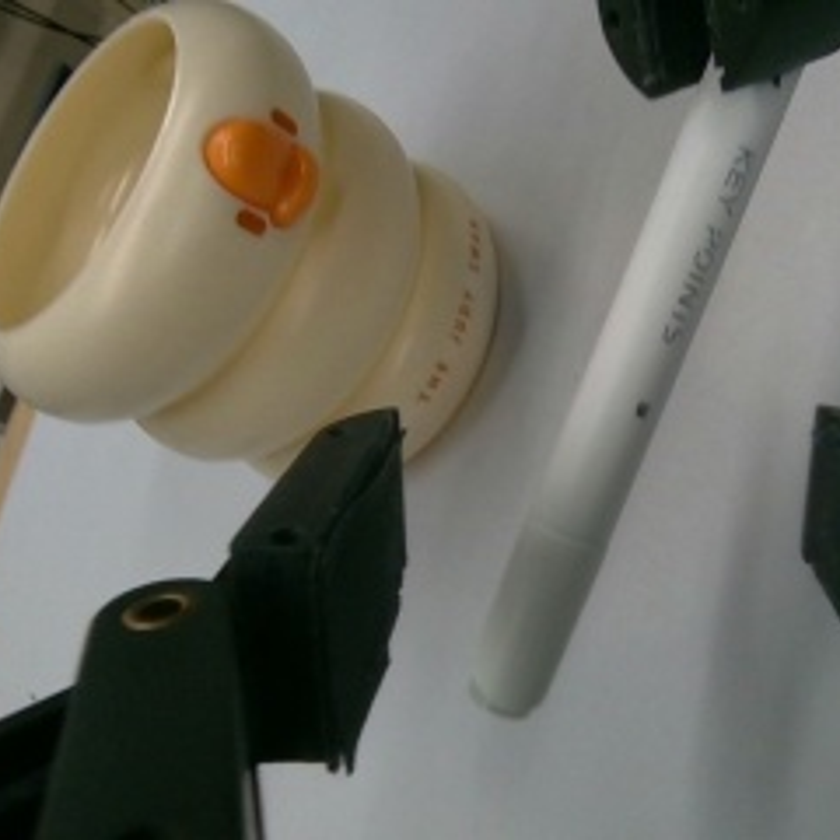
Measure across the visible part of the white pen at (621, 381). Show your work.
Real size ≈ 1.1 cm
Edge pixels: (588, 368), (663, 398)
Size in pixels = √((663 - 588)² + (398 - 368)²) = 81 px
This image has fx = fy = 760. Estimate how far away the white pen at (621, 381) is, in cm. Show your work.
Distance from the camera = focal length · real size / size in pixels = 760 · 1.1 / 81 = 10.3 cm
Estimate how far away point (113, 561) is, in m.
0.30
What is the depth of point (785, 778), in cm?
14.0
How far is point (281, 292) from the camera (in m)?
0.16
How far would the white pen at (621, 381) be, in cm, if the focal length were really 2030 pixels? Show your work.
Distance from the camera = focal length · real size / size in pixels = 2030 · 1.1 / 81 = 27.6 cm
